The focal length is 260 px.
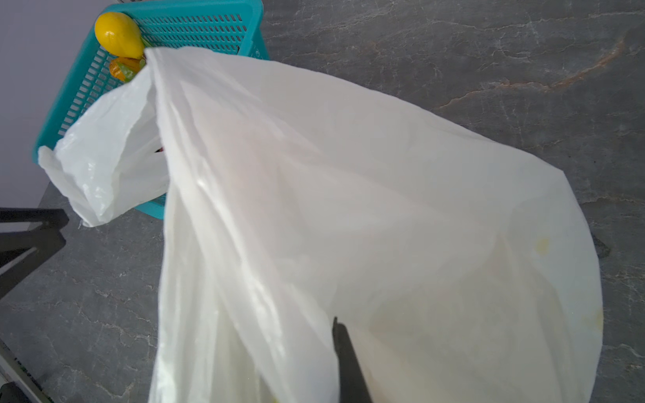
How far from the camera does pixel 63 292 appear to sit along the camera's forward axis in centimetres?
47.3

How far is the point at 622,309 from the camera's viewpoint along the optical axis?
0.215 metres

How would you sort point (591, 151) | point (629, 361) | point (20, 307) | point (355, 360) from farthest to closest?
point (20, 307)
point (591, 151)
point (629, 361)
point (355, 360)

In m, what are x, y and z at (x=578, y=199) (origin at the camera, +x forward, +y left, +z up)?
(0.238, -0.236, 0.002)

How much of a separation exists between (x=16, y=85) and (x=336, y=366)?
81.4cm

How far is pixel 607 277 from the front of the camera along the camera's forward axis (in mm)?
221

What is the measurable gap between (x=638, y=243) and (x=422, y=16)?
31.7 cm

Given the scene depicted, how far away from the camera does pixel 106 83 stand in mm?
454

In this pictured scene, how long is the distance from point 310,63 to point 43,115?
61.6 cm

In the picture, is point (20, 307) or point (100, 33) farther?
point (20, 307)

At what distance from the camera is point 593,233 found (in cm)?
23.0

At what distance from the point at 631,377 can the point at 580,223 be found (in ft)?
0.369

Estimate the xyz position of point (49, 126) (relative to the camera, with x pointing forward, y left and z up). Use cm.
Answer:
(42.3, 43.1, 11.2)

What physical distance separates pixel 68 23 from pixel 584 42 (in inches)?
36.00

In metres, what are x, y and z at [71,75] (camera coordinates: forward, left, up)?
(0.424, 0.404, 0.190)

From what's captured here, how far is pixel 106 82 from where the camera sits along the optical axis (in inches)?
17.79

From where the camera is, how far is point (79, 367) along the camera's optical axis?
0.420 metres

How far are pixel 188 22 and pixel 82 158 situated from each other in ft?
0.921

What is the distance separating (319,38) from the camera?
0.390 meters

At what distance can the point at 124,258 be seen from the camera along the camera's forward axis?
0.437m

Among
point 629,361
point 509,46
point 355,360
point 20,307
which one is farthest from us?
point 20,307

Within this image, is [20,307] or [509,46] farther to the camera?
[20,307]

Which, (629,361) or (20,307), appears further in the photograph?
(20,307)
